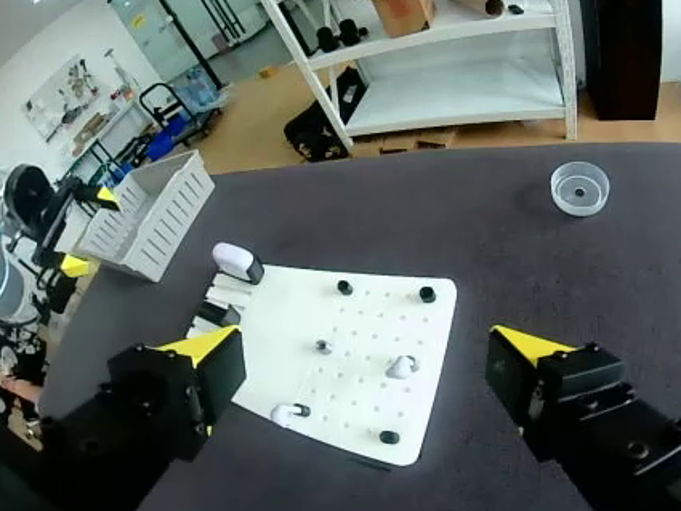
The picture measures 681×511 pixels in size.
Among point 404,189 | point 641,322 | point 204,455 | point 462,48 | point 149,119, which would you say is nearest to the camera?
point 641,322

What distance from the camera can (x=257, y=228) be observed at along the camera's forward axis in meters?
0.455

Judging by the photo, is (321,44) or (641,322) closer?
(641,322)

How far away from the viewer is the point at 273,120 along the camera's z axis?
249.7 centimetres

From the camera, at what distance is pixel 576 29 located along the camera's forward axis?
1.087 metres

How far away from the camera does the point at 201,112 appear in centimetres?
301.3

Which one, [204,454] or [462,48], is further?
[462,48]

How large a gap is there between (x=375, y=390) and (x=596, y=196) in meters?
0.267

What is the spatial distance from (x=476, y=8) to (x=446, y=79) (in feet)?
1.954

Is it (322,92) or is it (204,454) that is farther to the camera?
(322,92)

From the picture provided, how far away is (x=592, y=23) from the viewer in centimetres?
85.0

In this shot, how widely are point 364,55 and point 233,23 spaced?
274.4cm

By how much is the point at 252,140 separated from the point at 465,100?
1.676 metres

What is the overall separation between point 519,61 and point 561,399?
6.123 ft

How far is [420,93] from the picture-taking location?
1556 millimetres

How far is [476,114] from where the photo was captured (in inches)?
50.86

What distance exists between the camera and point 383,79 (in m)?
1.804

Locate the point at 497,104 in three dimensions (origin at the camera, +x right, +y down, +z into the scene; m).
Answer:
(0.681, -0.651, 1.262)

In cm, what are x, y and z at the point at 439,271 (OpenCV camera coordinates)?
(8.9, 1.5, 29.7)

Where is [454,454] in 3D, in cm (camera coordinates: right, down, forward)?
(7.6, 14.7, 20.5)

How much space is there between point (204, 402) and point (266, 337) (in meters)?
0.259

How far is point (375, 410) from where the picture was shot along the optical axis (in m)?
0.246

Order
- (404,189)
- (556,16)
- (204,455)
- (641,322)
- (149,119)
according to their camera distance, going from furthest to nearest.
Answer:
(149,119) → (556,16) → (404,189) → (204,455) → (641,322)
